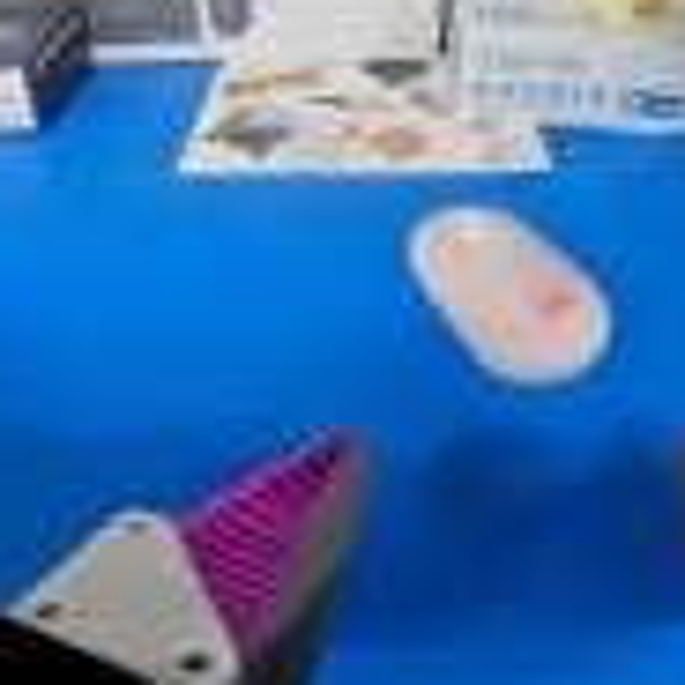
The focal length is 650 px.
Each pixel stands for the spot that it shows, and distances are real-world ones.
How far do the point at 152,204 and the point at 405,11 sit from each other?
0.694ft

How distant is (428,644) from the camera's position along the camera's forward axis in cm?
19.1

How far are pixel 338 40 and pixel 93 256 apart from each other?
229mm

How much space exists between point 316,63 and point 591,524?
35.2 centimetres

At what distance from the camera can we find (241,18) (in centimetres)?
40.7

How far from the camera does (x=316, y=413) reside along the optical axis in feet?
0.822

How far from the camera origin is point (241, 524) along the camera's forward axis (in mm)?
121

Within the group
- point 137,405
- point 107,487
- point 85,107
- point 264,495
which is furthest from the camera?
point 85,107

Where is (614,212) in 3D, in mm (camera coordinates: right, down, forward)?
(140, -65, 313)

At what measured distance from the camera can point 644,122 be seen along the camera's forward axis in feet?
1.154

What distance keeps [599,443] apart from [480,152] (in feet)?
0.627

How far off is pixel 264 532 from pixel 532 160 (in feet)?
0.950

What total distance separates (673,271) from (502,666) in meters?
0.203

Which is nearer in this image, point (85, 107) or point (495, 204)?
point (495, 204)

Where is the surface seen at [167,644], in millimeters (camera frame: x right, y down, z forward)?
(-28, 44, 84)

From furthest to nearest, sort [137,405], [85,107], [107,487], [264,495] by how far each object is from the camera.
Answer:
1. [85,107]
2. [137,405]
3. [107,487]
4. [264,495]

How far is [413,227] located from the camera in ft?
1.034

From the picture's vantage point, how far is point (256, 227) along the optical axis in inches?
12.63

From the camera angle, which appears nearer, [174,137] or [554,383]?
[554,383]

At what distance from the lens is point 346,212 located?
32.5cm

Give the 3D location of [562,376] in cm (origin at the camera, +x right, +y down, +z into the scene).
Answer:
(8.4, 1.5, 24.4)

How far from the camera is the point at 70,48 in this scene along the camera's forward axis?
400 mm

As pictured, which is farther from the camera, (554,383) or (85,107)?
(85,107)
